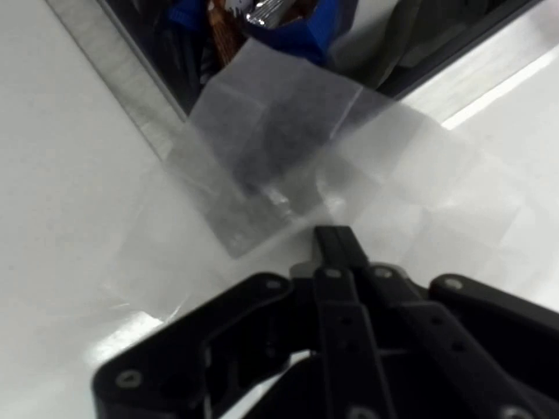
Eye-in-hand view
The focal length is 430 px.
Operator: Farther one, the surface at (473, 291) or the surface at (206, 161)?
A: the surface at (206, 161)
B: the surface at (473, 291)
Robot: A
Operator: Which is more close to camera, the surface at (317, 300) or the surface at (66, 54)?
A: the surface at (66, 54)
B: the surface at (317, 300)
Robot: B
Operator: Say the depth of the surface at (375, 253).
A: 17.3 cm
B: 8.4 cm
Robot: A
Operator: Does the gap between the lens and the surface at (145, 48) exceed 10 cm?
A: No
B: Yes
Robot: B
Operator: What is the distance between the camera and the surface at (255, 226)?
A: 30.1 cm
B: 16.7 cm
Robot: B
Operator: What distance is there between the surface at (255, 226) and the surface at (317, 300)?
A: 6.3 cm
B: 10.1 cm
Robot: A
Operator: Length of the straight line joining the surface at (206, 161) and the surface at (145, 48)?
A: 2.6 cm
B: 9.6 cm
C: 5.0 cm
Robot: C
